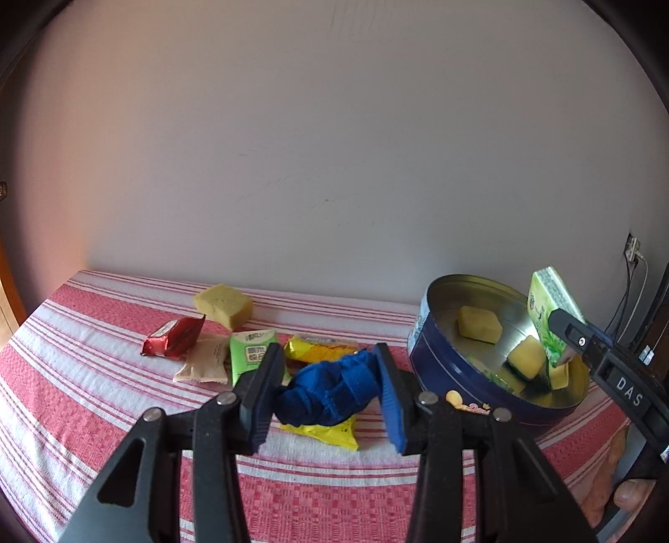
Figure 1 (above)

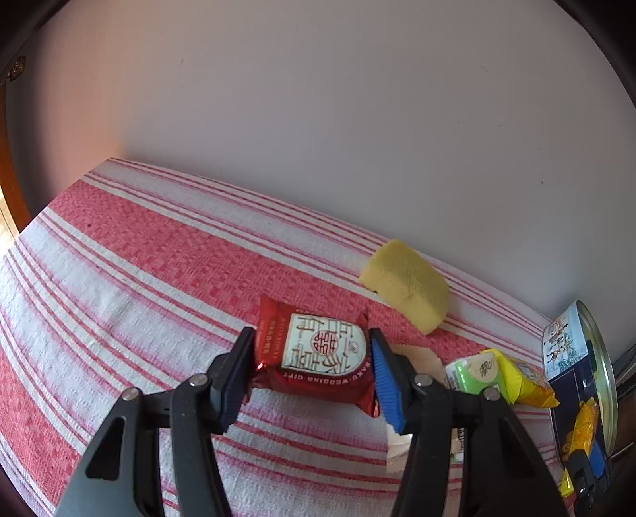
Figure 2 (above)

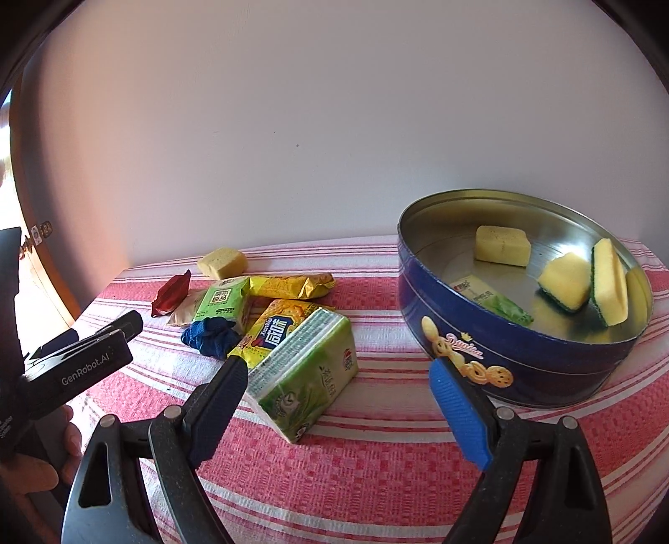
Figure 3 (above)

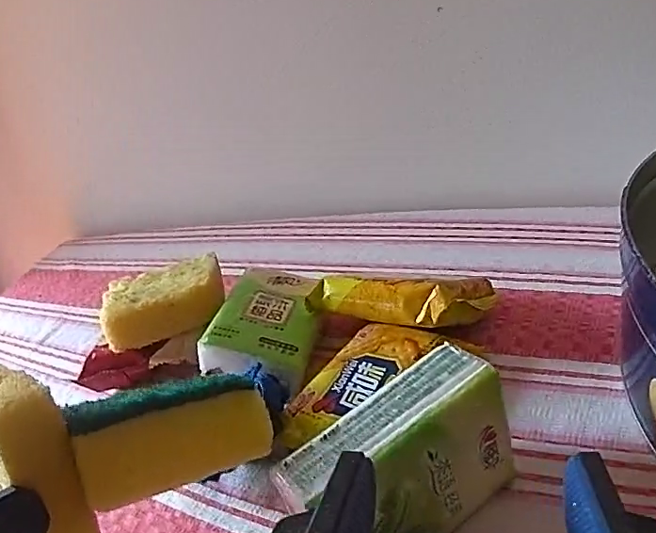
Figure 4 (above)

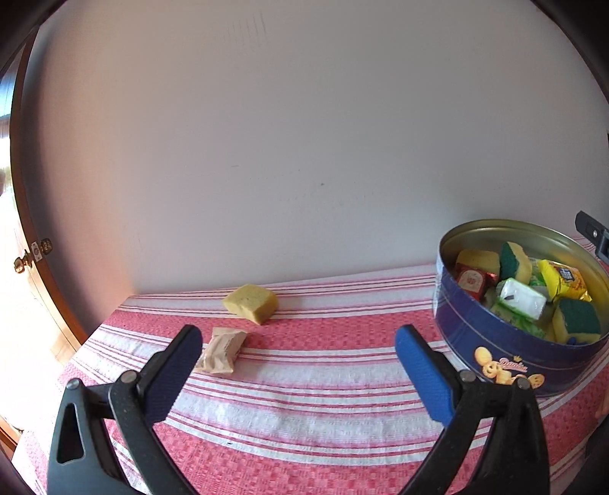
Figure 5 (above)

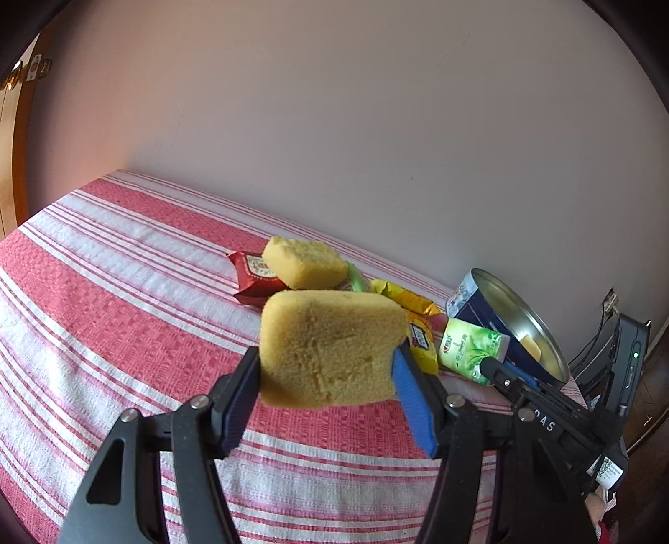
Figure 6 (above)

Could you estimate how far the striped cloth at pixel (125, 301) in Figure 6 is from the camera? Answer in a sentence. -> The camera is separated from the striped cloth at pixel (125, 301) in Figure 6 by 14.9 cm.
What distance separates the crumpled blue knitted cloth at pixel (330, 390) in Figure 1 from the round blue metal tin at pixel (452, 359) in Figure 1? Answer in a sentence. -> Going straight from the crumpled blue knitted cloth at pixel (330, 390) in Figure 1 to the round blue metal tin at pixel (452, 359) in Figure 1 covers 15.9 cm.
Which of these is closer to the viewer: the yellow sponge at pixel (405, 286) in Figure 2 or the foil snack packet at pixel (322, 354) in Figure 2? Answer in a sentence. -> In the depth comparison of the yellow sponge at pixel (405, 286) in Figure 2 and the foil snack packet at pixel (322, 354) in Figure 2, the closer one is the foil snack packet.
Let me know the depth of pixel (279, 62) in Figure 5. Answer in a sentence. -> Pixel (279, 62) in Figure 5 is at a depth of 23.2 cm.
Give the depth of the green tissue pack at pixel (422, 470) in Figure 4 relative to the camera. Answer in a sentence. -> Relative to the camera, the green tissue pack at pixel (422, 470) in Figure 4 sits at a depth of 15.5 cm.
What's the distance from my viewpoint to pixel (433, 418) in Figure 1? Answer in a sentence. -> Looking through the camera, pixel (433, 418) in Figure 1 is about 6.5 cm away.
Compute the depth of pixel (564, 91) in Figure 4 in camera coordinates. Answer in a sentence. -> The distance from the camera to pixel (564, 91) in Figure 4 comes out to 31.4 cm.
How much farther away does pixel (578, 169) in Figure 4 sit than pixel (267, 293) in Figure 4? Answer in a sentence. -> Subtracting the depth of pixel (267, 293) in Figure 4 from that of pixel (578, 169) in Figure 4 gives 6.0 cm.
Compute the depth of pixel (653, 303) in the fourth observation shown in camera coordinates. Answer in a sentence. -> In camera coordinates, pixel (653, 303) in the fourth observation shown has a depth of 15.2 cm.
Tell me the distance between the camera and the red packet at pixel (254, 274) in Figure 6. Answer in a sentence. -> The camera is separated from the red packet at pixel (254, 274) in Figure 6 by 19.8 cm.
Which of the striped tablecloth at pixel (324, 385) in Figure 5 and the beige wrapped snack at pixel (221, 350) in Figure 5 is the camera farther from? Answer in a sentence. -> Looking at the striped tablecloth at pixel (324, 385) in Figure 5 and the beige wrapped snack at pixel (221, 350) in Figure 5, the one further back is the beige wrapped snack.
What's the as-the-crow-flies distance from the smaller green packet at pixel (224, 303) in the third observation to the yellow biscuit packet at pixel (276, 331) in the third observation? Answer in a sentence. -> The yellow biscuit packet at pixel (276, 331) in the third observation lies at a distance from the smaller green packet at pixel (224, 303) in the third observation of about 6.5 cm.
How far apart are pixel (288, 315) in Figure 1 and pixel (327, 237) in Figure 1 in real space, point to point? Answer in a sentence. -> The 3D distance between pixel (288, 315) in Figure 1 and pixel (327, 237) in Figure 1 comes to 11.5 cm.
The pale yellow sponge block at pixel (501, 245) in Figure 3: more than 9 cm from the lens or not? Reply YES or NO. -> YES.
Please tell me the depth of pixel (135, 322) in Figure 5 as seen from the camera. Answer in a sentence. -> Along the camera's viewing axis, pixel (135, 322) in Figure 5 is 33.0 cm out.
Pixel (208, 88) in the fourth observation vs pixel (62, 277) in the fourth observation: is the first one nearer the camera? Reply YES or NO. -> YES.
